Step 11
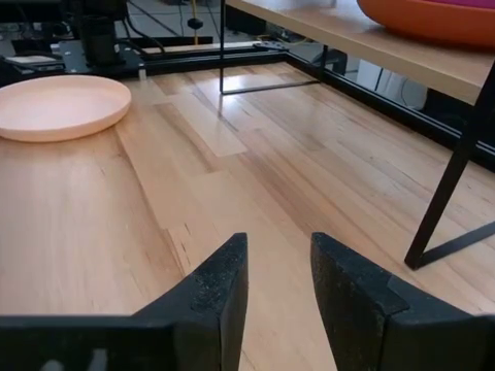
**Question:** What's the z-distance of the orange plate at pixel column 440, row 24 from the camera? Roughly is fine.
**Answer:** Around 24 centimeters.

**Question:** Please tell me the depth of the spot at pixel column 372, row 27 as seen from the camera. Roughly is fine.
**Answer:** Around 32 centimeters.

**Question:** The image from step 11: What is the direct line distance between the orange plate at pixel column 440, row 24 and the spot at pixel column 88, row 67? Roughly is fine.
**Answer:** Around 52 centimeters.

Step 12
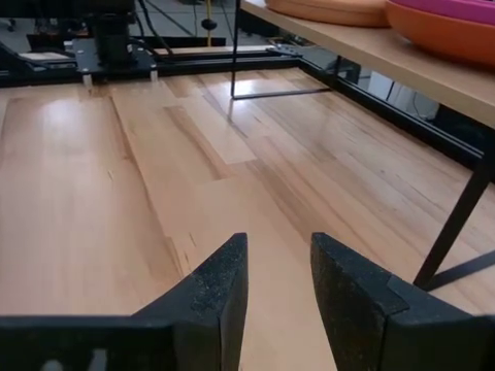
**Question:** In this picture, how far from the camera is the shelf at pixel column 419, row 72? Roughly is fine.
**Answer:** Around 23 centimeters.

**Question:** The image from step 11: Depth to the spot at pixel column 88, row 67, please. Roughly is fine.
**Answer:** Around 56 centimeters.

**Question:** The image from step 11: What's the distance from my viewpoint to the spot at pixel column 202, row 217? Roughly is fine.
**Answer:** Around 31 centimeters.

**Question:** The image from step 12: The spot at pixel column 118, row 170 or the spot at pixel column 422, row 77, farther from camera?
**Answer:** The spot at pixel column 118, row 170.

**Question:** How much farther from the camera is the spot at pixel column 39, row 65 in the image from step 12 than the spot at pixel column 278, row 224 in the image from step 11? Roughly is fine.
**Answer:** 23 centimeters.

